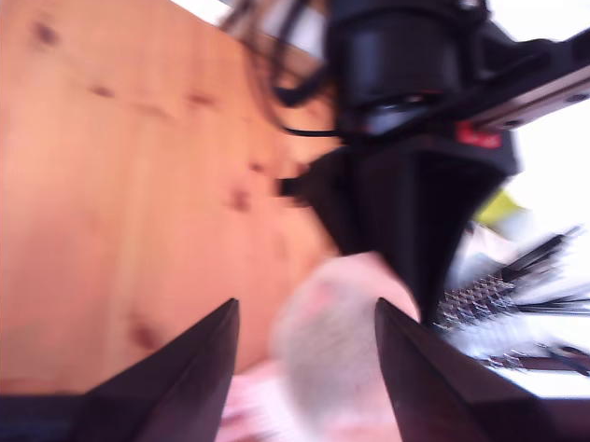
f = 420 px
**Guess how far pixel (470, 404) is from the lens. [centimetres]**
Roughly 7.4 cm from the viewpoint.

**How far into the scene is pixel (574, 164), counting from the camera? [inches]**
25.5 in, roughly.

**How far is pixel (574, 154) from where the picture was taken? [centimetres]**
About 65.1 cm from the camera.

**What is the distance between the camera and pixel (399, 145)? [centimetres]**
Its depth is about 15.1 cm.

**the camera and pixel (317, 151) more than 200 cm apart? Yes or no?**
No.

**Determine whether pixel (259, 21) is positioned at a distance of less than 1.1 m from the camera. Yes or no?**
Yes.

